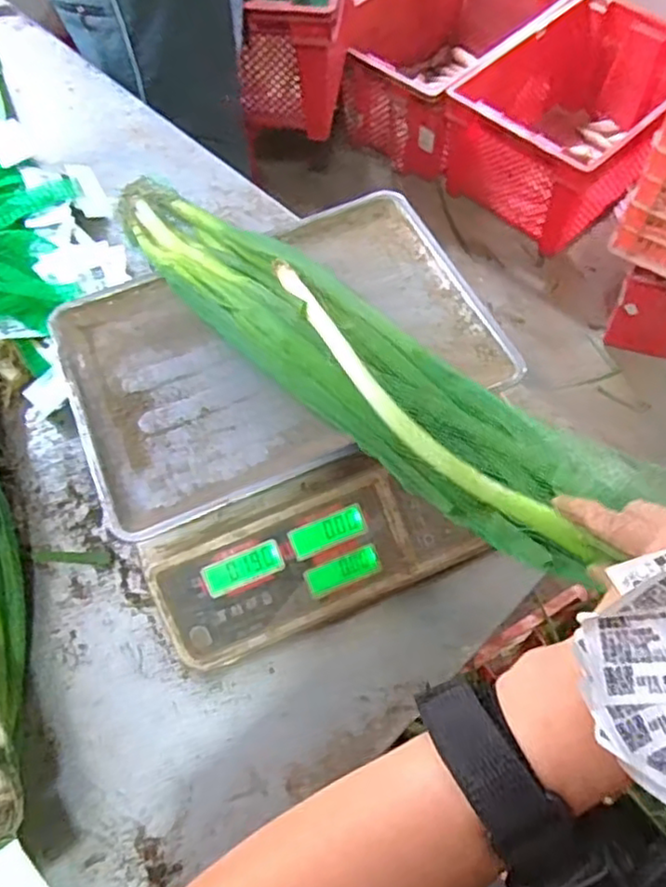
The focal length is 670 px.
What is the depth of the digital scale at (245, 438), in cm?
58.1
